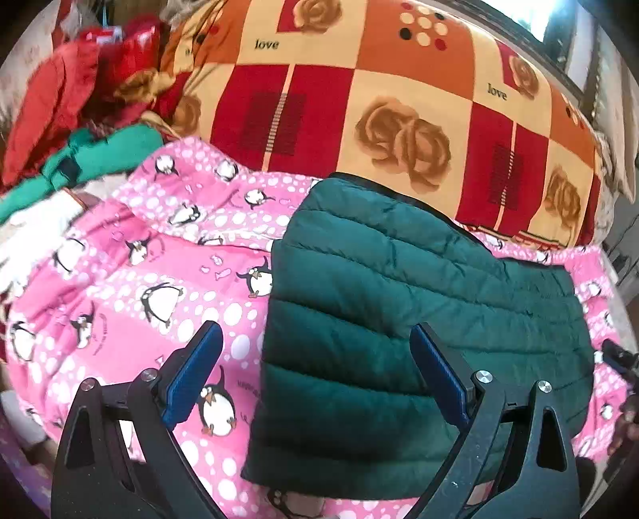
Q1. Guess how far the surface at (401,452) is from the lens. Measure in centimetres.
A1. 11.1 centimetres.

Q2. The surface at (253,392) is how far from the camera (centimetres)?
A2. Looks like 18.1 centimetres.

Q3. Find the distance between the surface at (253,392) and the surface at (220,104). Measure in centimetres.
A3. They're about 52.9 centimetres apart.

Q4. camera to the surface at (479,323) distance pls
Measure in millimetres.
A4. About 162 millimetres from the camera.

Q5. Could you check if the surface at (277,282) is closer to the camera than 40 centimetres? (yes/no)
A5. yes

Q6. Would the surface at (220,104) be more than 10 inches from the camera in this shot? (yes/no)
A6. yes

